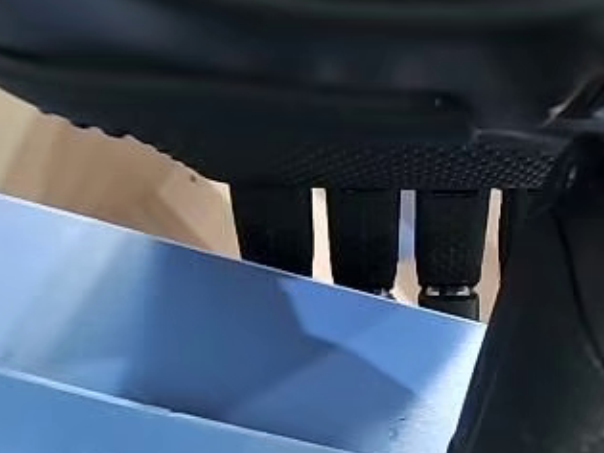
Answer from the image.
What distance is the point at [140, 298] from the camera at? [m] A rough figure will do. Around 0.12 m.
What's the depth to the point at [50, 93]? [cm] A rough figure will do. It's about 7 cm away.
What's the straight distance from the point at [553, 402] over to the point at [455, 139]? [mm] Roughly 34 mm.
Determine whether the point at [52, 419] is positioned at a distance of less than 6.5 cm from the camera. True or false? False
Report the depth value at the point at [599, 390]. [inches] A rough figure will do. Around 2 in.
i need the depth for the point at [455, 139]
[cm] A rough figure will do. Its depth is about 7 cm.
